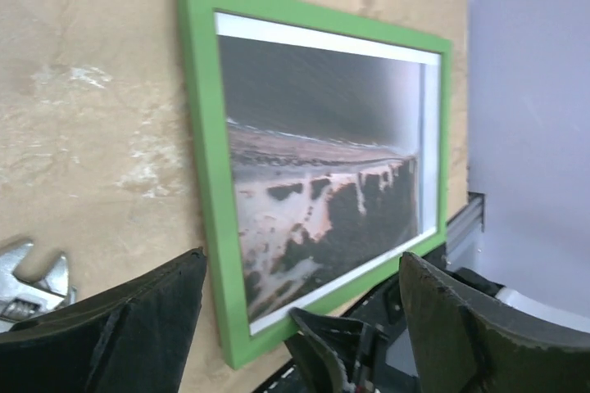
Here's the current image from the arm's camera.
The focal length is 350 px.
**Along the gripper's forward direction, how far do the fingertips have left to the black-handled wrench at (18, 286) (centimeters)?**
2.5cm along the approach axis.

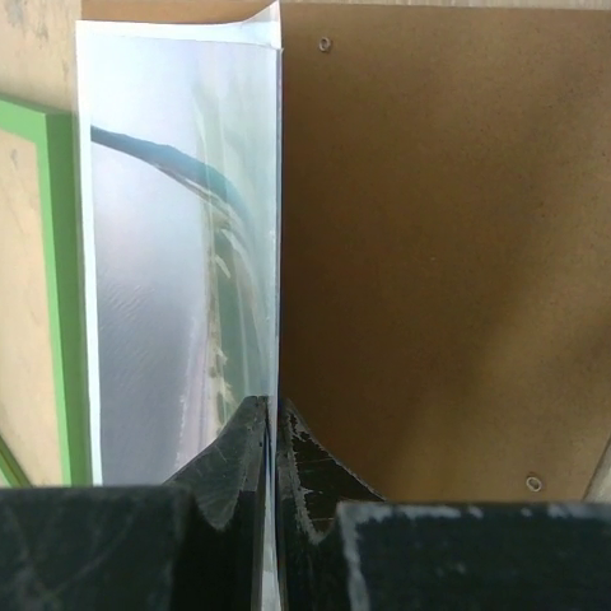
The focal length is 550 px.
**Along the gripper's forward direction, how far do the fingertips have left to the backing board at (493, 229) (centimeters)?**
3.7cm along the approach axis.

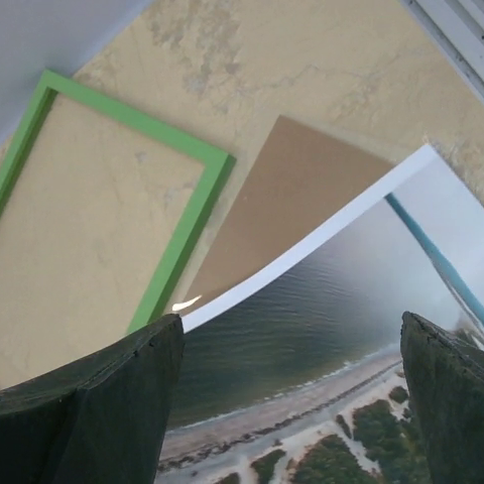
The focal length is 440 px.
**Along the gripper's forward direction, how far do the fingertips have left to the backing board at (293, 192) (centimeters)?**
27.1cm along the approach axis.

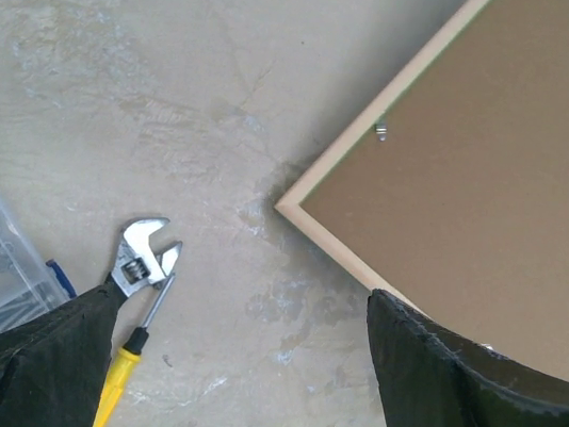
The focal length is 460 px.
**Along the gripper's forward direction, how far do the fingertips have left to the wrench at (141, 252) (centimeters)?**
12.9cm along the approach axis.

